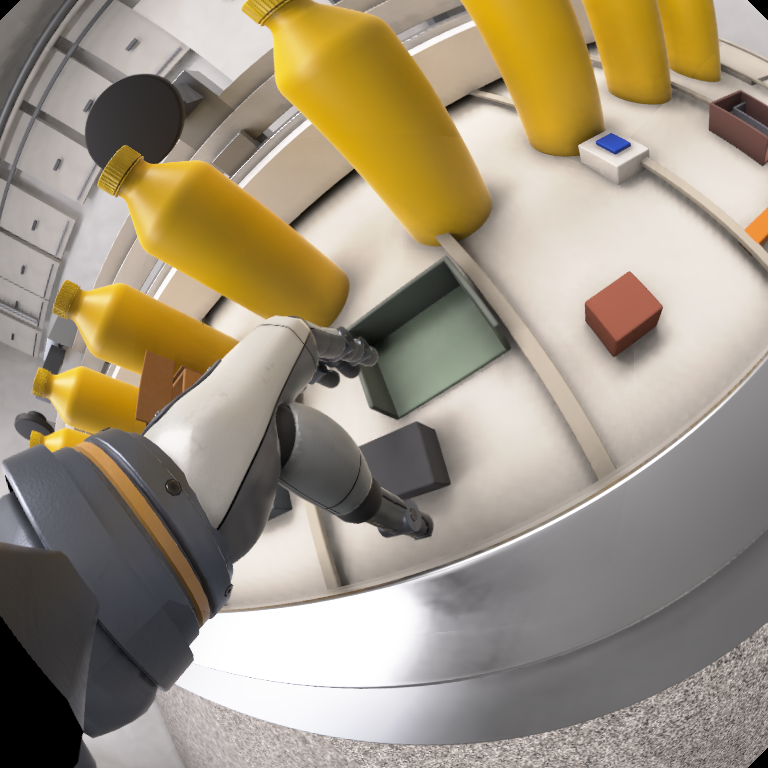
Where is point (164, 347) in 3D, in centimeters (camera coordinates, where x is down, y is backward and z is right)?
(-4.9, -35.3, -29.2)

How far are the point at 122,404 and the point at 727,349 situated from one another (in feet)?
2.524

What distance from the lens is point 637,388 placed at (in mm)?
182

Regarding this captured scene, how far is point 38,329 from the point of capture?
243.0 centimetres

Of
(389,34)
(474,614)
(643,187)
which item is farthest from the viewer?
(643,187)

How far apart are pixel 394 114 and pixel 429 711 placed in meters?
0.373

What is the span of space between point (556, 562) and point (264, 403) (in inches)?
3.64

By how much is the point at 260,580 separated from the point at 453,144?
20.24 inches

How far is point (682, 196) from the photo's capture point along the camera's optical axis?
178 mm

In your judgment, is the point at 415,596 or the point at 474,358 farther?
the point at 474,358

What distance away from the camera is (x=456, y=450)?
249mm

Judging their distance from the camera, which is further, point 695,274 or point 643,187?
point 643,187

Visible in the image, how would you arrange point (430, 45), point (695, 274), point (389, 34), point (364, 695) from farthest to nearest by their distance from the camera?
point (430, 45), point (695, 274), point (389, 34), point (364, 695)

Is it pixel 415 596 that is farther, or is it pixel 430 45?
pixel 430 45

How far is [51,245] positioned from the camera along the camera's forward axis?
6.054ft

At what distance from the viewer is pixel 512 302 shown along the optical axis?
0.856 ft

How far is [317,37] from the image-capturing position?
0.124 metres

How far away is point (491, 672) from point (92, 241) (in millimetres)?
4259

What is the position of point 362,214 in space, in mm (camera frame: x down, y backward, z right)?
(-256, -435, -32)

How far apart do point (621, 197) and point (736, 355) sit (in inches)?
7.47

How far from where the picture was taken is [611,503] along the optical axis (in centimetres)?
6.2

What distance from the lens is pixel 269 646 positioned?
0.334ft

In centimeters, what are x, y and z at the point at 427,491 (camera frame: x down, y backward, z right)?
(8.5, -24.1, 3.4)
